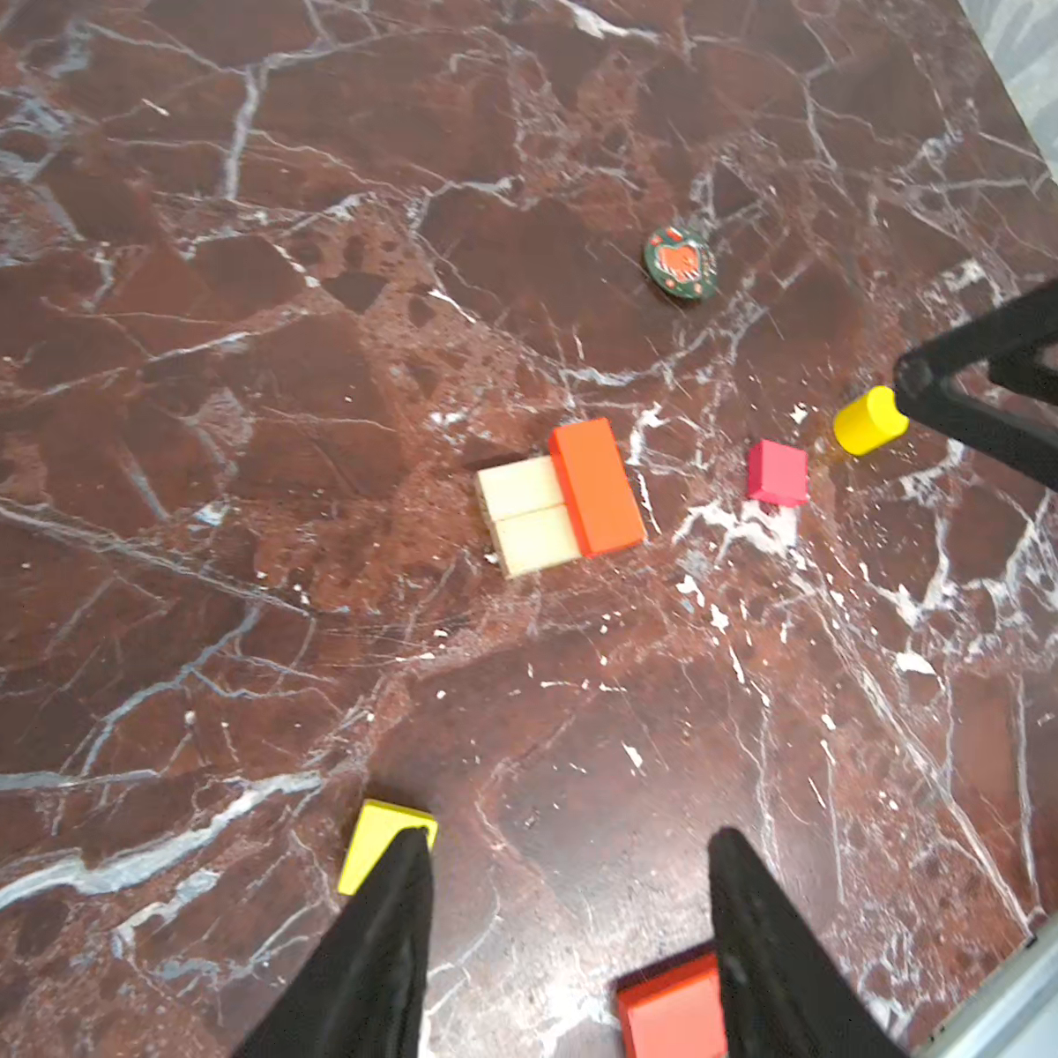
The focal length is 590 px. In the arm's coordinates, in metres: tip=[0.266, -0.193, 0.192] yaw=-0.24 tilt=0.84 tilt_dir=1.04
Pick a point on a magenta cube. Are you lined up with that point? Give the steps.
Magenta cube: at (772, 465)
Going straight down, the gripper lands at: (440, 792)
Error right in the picture ≈ 0.176 m
Error up in the picture ≈ 0.161 m
Picture right, in the arm's axes = (cos(yaw), sin(yaw)) = (cos(-0.24), sin(-0.24)) = (0.971, -0.238)
Picture up, in the arm's axes = (-sin(yaw), cos(yaw)) = (0.238, 0.971)
Move = error right · picture right + error up · picture up = 0.176 · (0.971, -0.238) + 0.161 · (0.238, 0.971) = (0.209, 0.114) m
Target = tip + move = (0.266, -0.193) + (0.209, 0.114) = (0.475, -0.079) m
Length of the move = √(0.209² + 0.114²) = 0.238 m
Lined up (within 0.02 m)? 0.238 ≥ 0.02, so no
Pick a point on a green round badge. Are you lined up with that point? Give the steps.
Green round badge: at (679, 258)
Going straight down, the gripper lands at: (440, 792)
Error right in the picture ≈ 0.124 m
Error up in the picture ≈ 0.287 m
Picture right, in the arm's axes = (cos(yaw), sin(yaw)) = (cos(-0.24), sin(-0.24)) = (0.971, -0.238)
Picture up, in the arm's axes = (-sin(yaw), cos(yaw)) = (0.238, 0.971)
Move = error right · picture right + error up · picture up = 0.124 · (0.971, -0.238) + 0.287 · (0.238, 0.971) = (0.189, 0.249) m
Target = tip + move = (0.266, -0.193) + (0.189, 0.249) = (0.455, 0.056) m
Length of the move = √(0.189² + 0.249²) = 0.313 m
Lined up (within 0.02 m)? 0.313 ≥ 0.02, so no
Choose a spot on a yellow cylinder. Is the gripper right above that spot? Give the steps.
Yellow cylinder: at (867, 424)
Going straight down, the gripper lands at: (440, 792)
Error right in the picture ≈ 0.238 m
Error up in the picture ≈ 0.190 m
Picture right, in the arm's axes = (cos(yaw), sin(yaw)) = (cos(-0.24), sin(-0.24)) = (0.971, -0.238)
Picture up, in the arm's axes = (-sin(yaw), cos(yaw)) = (0.238, 0.971)
Move = error right · picture right + error up · picture up = 0.238 · (0.971, -0.238) + 0.190 · (0.238, 0.971) = (0.276, 0.128) m
Target = tip + move = (0.266, -0.193) + (0.276, 0.128) = (0.542, -0.065) m
Length of the move = √(0.276² + 0.128²) = 0.304 m
Lined up (within 0.02 m)? 0.304 ≥ 0.02, so no
